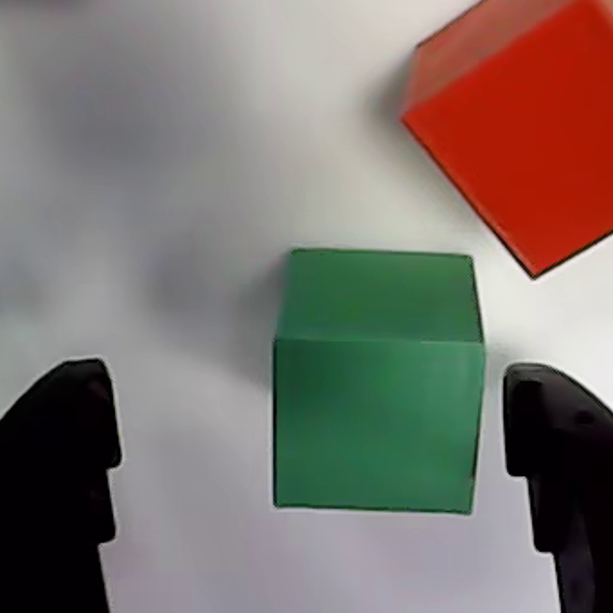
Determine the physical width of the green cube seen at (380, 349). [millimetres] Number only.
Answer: 20
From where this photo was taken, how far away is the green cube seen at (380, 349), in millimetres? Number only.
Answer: 92
